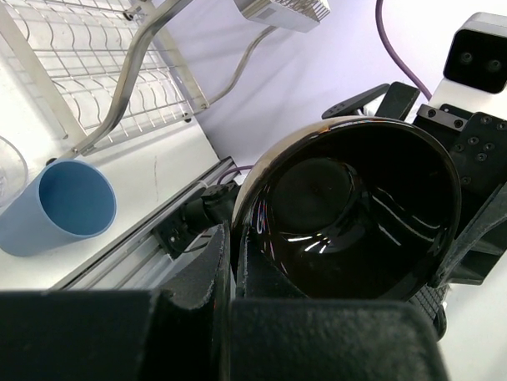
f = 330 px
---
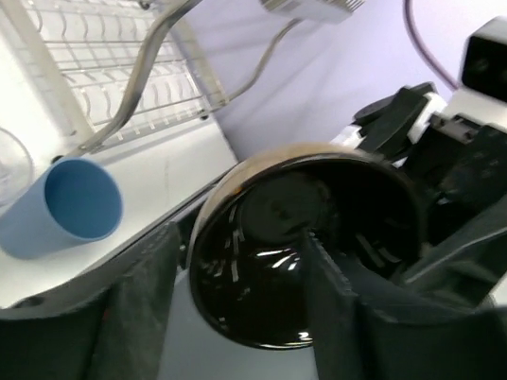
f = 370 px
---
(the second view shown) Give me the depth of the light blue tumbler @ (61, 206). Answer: The estimated depth of the light blue tumbler @ (61, 206) from the camera is 43.3 centimeters.
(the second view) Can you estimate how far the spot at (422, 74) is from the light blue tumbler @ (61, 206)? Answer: The direct distance between the light blue tumbler @ (61, 206) and the spot at (422, 74) works out to 66.9 centimeters.
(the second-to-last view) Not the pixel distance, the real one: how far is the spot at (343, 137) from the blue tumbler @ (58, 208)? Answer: A string stretched from the spot at (343, 137) to the blue tumbler @ (58, 208) would measure 38.8 centimeters.
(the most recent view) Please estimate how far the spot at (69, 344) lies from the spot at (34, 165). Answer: The distance from the spot at (69, 344) to the spot at (34, 165) is 47.8 centimeters.
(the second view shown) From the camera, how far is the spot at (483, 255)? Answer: The camera is separated from the spot at (483, 255) by 20.7 centimeters.
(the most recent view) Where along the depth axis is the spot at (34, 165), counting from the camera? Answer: The spot at (34, 165) is at a depth of 46.5 centimeters.
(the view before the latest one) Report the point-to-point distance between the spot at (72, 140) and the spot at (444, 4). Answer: The segment joining the spot at (72, 140) and the spot at (444, 4) has a length of 71.3 centimeters.
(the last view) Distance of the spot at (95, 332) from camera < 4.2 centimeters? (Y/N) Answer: N
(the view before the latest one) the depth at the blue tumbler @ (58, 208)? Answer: From where the picture was taken, the blue tumbler @ (58, 208) is about 40.8 centimeters away.
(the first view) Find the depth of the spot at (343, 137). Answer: From where the picture was taken, the spot at (343, 137) is about 15.4 centimeters away.
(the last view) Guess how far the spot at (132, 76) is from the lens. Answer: The estimated depth of the spot at (132, 76) from the camera is 39.0 centimeters.
